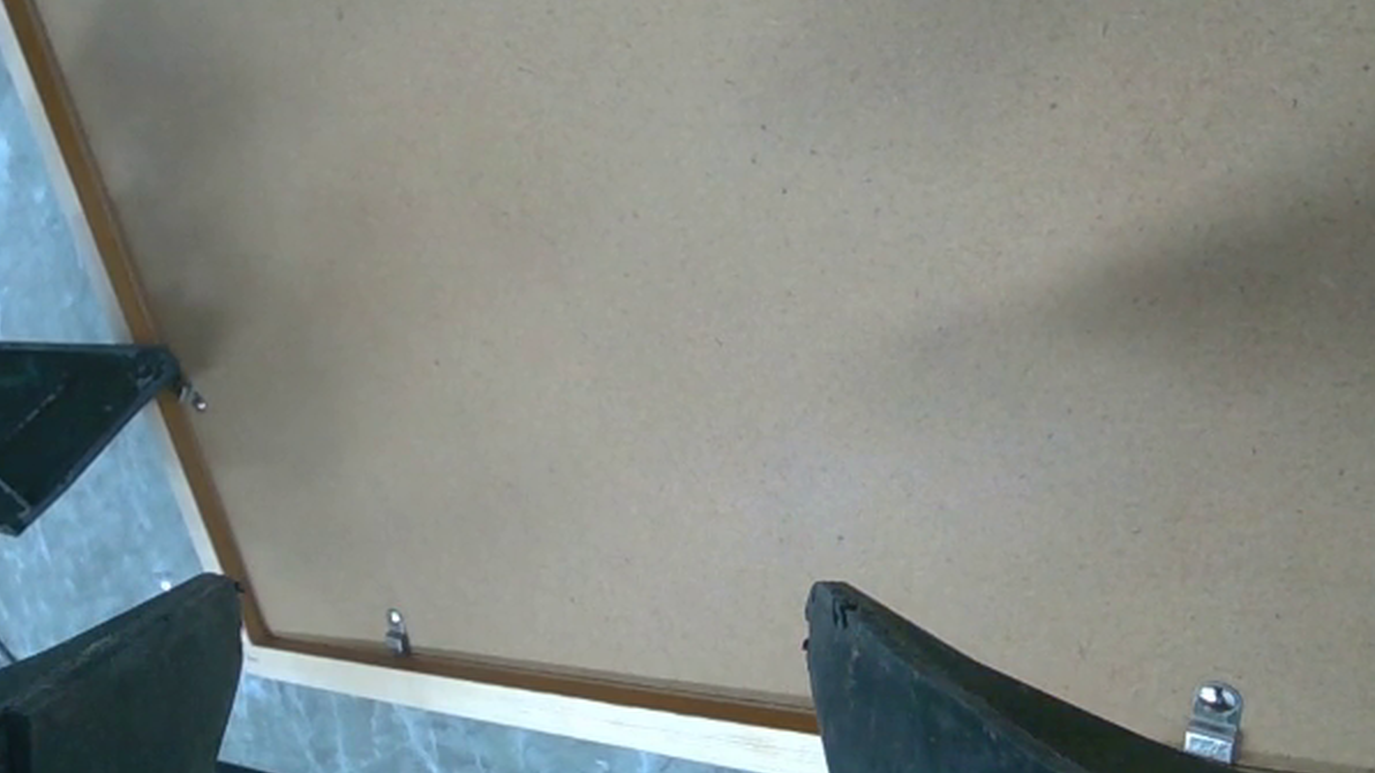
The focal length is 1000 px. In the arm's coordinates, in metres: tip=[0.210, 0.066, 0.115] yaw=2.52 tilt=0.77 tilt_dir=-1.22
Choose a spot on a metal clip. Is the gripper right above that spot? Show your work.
Metal clip: pixel (1214, 702)
Going straight down, the gripper lands at: (835, 384)
Gap right in the picture ≈ 0.086 m
Gap up in the picture ≈ -0.045 m
Picture right, in the arm's axes = (cos(yaw), sin(yaw)) = (cos(2.52), sin(2.52)) = (-0.813, 0.582)
Picture up, in the arm's axes = (-sin(yaw), cos(yaw)) = (-0.582, -0.813)
Move = gap right × picture right + gap up × picture up = 0.086 × (-0.813, 0.582) + (-0.045) × (-0.582, -0.813) = (-0.044, 0.087) m
Goal = tip + move = (0.210, 0.066) + (-0.044, 0.087) = (0.166, 0.153) m
Length of the move = √((-0.044)² + 0.087²) = 0.097 m
Lined up (within 0.02 m)? 0.097 ≥ 0.02, so no
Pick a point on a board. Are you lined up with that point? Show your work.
Board: pixel (732, 259)
Going straight down, the gripper lands at: (835, 384)
Gap right in the picture ≈ -0.028 m
Gap up in the picture ≈ 0.024 m
Picture right, in the arm's axes = (cos(yaw), sin(yaw)) = (cos(2.52), sin(2.52)) = (-0.813, 0.582)
Picture up, in the arm's axes = (-sin(yaw), cos(yaw)) = (-0.582, -0.813)
Move = gap right × picture right + gap up × picture up = -0.028 × (-0.813, 0.582) + 0.024 × (-0.582, -0.813) = (0.009, -0.036) m
Goal = tip + move = (0.210, 0.066) + (0.009, -0.036) = (0.219, 0.030) m
Length of the move = √(0.009² + (-0.036)²) = 0.037 m
Lined up (within 0.02 m)? 0.037 ≥ 0.02, so no
